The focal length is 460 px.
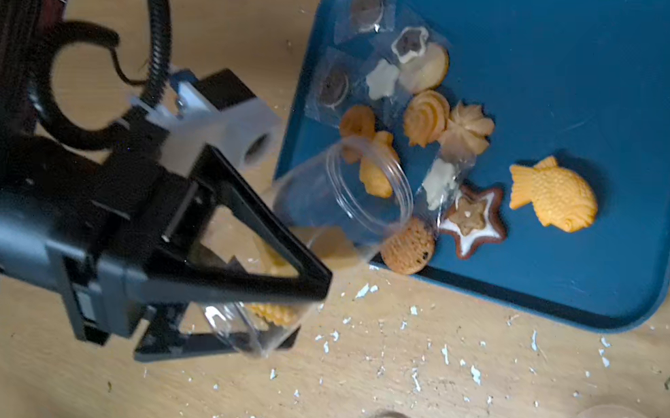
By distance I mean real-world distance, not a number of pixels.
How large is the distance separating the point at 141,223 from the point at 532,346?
0.230 metres

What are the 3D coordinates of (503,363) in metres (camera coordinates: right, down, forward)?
(0.112, 0.095, 0.283)

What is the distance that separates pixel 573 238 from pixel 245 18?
0.377m

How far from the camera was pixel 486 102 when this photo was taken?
0.321 meters

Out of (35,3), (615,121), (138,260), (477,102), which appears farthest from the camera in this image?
(35,3)

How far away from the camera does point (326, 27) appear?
42.0 centimetres

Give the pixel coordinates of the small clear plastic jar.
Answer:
[337, 209]

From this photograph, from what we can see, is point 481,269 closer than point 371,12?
Yes

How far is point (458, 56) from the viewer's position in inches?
13.43

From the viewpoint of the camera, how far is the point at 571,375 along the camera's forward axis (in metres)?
0.258

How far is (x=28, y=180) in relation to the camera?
198 mm

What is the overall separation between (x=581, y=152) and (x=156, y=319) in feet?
0.862

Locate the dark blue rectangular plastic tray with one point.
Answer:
(631, 74)

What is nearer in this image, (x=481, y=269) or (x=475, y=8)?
(x=481, y=269)

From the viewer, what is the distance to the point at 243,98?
0.881 feet

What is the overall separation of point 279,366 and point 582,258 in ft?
0.824

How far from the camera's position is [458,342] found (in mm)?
303

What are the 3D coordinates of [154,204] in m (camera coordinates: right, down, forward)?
(-0.066, -0.001, 0.186)

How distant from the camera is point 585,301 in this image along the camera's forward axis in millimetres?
259
